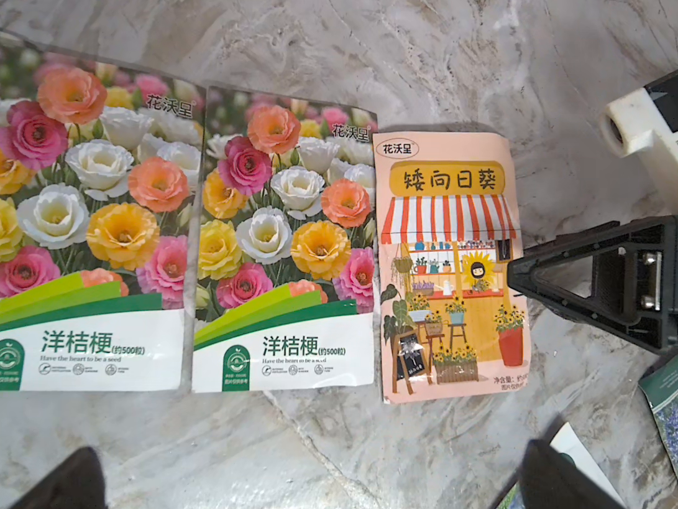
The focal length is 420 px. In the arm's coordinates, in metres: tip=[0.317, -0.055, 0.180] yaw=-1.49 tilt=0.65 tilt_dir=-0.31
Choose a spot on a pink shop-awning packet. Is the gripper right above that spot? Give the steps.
Pink shop-awning packet: at (451, 266)
Where the gripper would land: (237, 353)
Gap right in the image ~ 0.149 m
Gap up in the image ~ 0.050 m
Image right, in the arm's axes = (cos(yaw), sin(yaw)) = (cos(-1.49), sin(-1.49)) = (0.081, -0.997)
Image up, in the arm's axes = (-sin(yaw), cos(yaw)) = (0.997, 0.081)
Move = gap right * image right + gap up * image up = 0.149 * (0.081, -0.997) + 0.050 * (0.997, 0.081) = (0.062, -0.145) m
New position = tip + move = (0.317, -0.055) + (0.062, -0.145) = (0.379, -0.200) m
Length of the move = sqrt(0.062**2 + (-0.145)**2) = 0.158 m
Lined up (within 0.02 m)? 0.158 >= 0.02, so no
